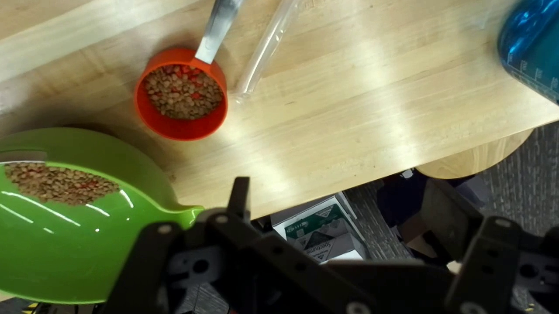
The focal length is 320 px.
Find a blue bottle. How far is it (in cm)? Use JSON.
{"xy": [529, 37], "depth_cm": 27.1}
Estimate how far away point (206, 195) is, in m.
0.38
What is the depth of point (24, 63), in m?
0.26
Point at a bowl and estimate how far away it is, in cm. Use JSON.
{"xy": [181, 130], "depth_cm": 28.9}
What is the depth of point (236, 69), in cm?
28.3
